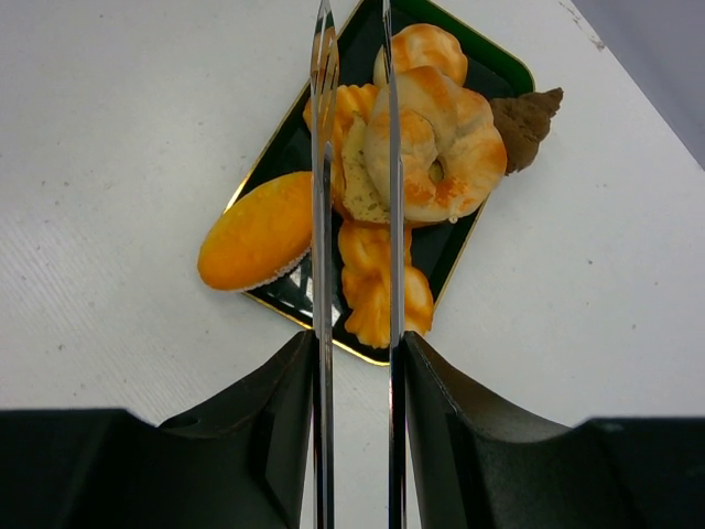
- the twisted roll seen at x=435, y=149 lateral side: right
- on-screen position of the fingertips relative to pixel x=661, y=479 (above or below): above
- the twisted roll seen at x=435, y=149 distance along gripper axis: 0.171 metres
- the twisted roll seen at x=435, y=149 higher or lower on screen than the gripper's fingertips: higher
